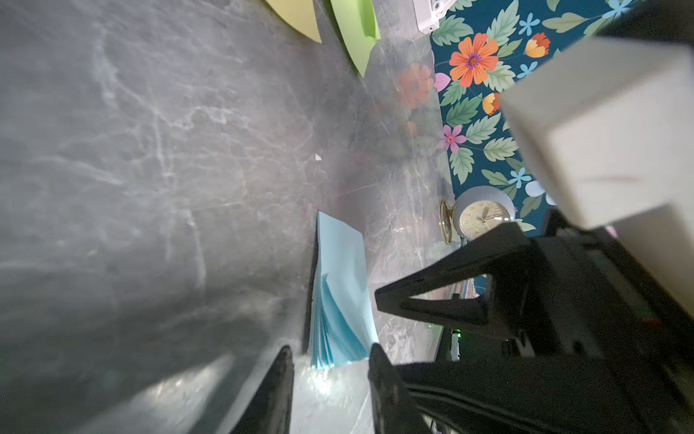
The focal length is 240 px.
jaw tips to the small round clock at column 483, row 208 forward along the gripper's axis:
29 cm
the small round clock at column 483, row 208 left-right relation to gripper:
right
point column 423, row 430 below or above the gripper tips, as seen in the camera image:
below
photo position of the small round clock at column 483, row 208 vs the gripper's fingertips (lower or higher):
higher
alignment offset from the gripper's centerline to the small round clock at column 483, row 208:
right 23 cm, down 7 cm
